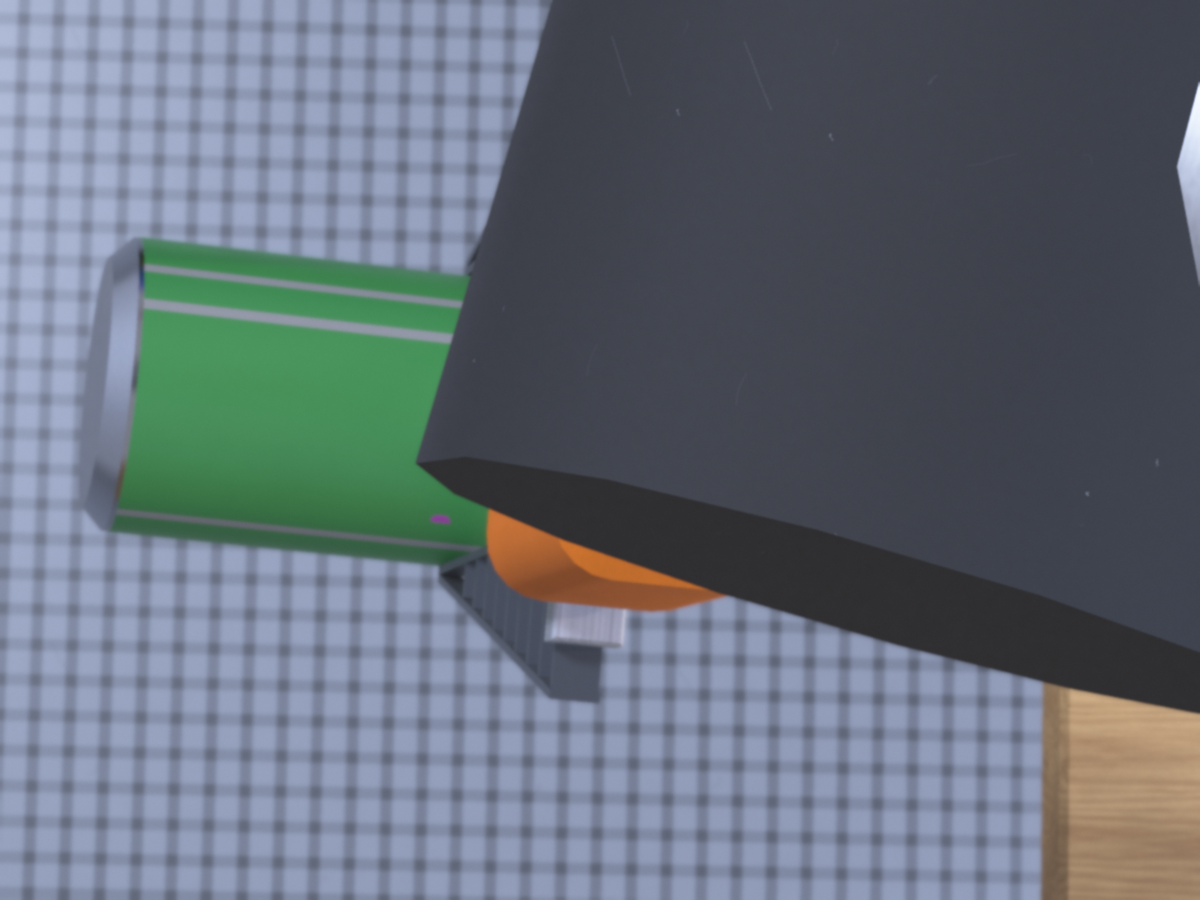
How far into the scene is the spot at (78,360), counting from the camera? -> I'd estimate 5.5 ft.
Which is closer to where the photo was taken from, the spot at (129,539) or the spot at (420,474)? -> I'd say the spot at (420,474).
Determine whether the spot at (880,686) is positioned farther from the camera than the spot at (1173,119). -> Yes
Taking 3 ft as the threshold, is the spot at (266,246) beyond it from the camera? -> Yes
